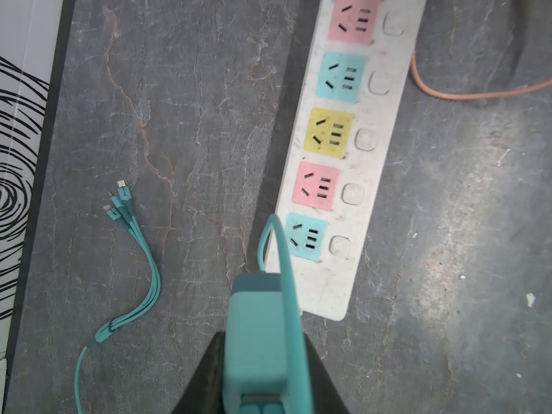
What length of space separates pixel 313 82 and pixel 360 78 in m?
0.036

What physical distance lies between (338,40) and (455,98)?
111mm

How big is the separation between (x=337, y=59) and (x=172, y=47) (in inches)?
6.74

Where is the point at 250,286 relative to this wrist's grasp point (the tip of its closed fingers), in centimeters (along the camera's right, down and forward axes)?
(-0.5, -1.8, 0.7)

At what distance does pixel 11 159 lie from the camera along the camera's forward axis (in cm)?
26.7

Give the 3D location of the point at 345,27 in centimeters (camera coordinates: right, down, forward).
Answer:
(5.5, -13.4, 19.0)

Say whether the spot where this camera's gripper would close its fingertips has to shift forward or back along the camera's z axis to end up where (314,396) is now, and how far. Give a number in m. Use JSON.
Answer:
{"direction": "back", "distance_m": 0.032}

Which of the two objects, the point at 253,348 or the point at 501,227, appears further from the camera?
the point at 501,227

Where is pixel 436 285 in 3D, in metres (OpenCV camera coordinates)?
(0.146, 0.067, 0.221)

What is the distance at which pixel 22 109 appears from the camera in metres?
0.264

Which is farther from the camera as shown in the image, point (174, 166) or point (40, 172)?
point (40, 172)

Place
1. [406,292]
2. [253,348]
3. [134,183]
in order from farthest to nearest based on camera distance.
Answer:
[134,183] → [406,292] → [253,348]

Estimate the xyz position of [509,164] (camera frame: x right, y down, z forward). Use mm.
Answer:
(197, -34, 210)

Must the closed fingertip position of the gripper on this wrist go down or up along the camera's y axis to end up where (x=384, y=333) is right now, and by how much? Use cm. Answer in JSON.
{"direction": "down", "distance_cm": 6.3}

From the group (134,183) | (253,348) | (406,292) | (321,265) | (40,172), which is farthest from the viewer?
(40,172)

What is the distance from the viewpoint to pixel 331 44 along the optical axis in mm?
192

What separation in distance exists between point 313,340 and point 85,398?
300mm

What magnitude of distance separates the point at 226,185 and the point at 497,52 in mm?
258

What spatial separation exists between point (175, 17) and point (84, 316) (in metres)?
0.339

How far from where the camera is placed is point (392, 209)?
222mm

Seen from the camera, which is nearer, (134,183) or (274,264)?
(274,264)

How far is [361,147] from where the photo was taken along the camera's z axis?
192 millimetres

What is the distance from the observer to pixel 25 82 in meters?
0.261

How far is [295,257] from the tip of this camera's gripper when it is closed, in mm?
112

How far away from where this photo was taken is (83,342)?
10.67 inches

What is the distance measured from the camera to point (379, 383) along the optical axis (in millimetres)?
232

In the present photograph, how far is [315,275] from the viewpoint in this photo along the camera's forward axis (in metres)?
0.203
